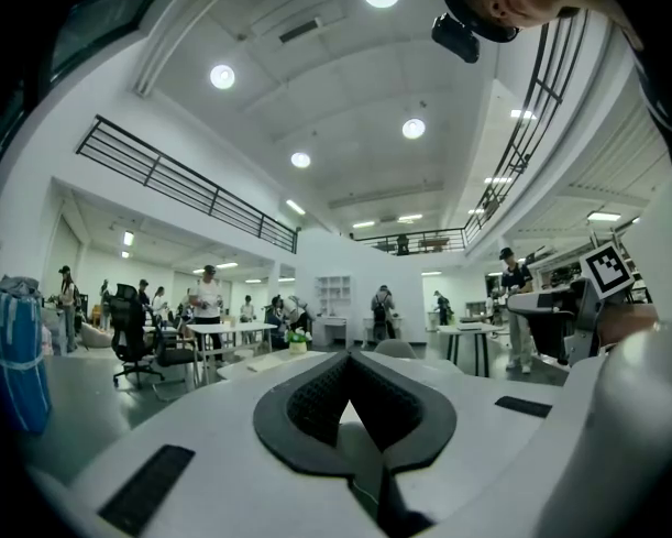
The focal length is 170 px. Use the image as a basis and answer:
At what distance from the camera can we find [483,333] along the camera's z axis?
1.44 m

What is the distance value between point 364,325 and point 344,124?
5692 millimetres

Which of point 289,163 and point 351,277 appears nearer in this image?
point 351,277

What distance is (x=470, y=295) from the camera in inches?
207.05

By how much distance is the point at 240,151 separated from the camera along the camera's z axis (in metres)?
3.69

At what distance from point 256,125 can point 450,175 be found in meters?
6.93

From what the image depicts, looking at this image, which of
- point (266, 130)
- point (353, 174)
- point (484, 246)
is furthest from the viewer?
point (353, 174)

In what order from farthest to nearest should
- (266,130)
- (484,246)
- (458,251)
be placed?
(458,251)
(266,130)
(484,246)

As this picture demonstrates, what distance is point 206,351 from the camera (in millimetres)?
1736

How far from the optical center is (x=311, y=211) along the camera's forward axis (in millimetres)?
6857

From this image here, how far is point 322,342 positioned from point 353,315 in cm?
109.5

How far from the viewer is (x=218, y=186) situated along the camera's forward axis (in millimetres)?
3313

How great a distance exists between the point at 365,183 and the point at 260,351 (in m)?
6.95

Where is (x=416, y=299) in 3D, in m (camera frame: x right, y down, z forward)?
(2.043, 0.791, 3.939)

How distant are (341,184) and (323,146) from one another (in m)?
1.99

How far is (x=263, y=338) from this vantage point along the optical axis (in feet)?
12.88

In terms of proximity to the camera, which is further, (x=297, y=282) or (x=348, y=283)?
(x=297, y=282)

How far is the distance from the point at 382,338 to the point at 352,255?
244.5 centimetres

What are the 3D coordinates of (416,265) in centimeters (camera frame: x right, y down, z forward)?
(213.8, -9.0, 415.6)

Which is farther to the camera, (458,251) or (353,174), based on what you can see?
(353,174)

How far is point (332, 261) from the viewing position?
505.1 cm

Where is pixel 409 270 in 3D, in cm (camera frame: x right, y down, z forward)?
(195.6, 2.8, 418.3)

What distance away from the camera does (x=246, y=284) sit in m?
8.15
